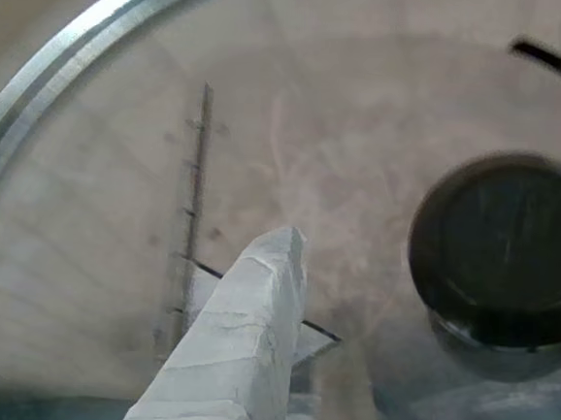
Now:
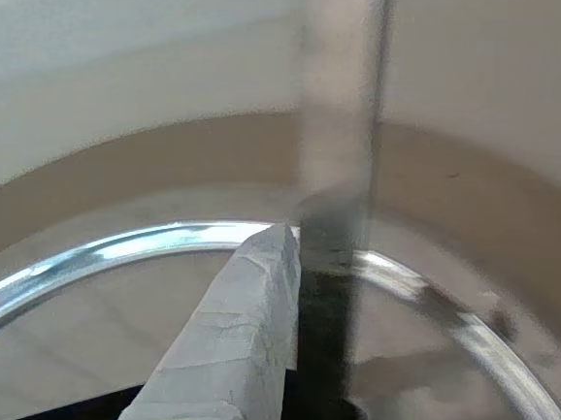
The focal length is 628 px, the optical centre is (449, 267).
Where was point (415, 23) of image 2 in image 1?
out of view
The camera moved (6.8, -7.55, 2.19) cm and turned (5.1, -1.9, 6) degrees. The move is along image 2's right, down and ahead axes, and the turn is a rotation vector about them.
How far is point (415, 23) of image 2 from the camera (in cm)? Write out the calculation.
Same point in image 1: out of view, so can't triangulate
Depth by eye ≈ 19.3 cm
